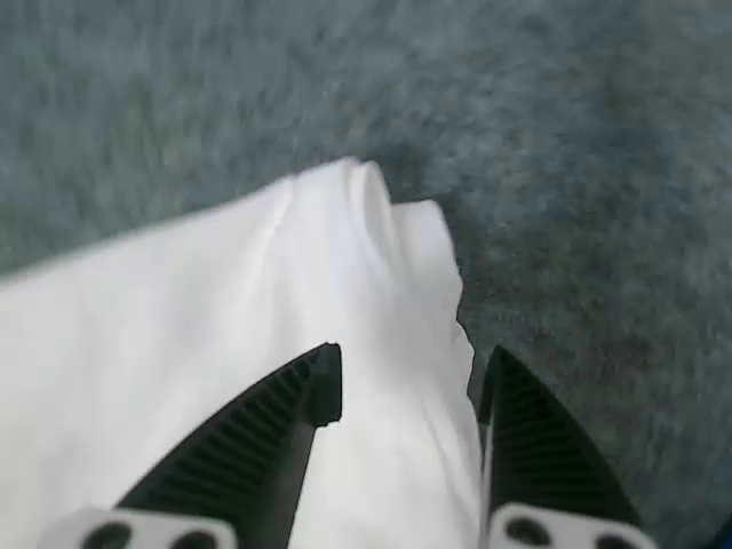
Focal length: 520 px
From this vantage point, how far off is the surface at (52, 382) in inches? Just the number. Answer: 7.5
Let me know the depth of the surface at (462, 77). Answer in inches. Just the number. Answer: 7.8
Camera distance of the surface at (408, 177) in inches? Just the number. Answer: 7.7
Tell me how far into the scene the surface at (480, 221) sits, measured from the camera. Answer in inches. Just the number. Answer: 7.8
